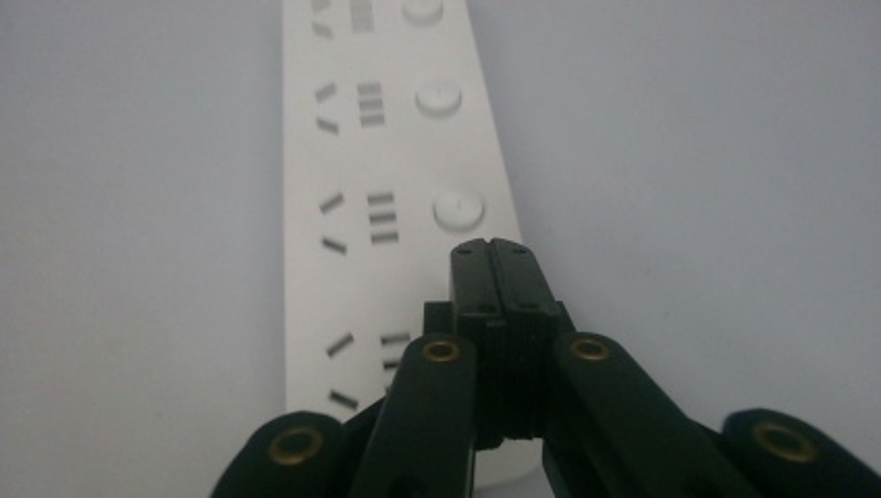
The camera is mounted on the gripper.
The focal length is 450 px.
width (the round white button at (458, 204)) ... 0.5 in
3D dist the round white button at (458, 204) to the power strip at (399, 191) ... 0.7 in
